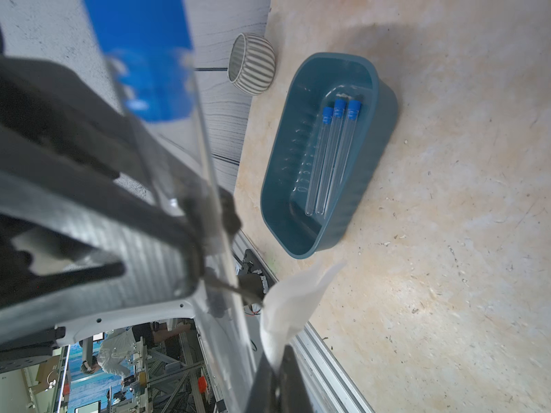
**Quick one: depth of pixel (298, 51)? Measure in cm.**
The depth is 43.3 centimeters.

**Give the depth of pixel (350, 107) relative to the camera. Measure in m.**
About 0.313 meters.

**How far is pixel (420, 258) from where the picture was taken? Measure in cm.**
About 25.0 centimeters.

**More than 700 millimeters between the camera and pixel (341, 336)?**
No

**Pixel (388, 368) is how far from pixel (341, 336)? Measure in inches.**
Roughly 2.9 inches.

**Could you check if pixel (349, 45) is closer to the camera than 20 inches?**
Yes

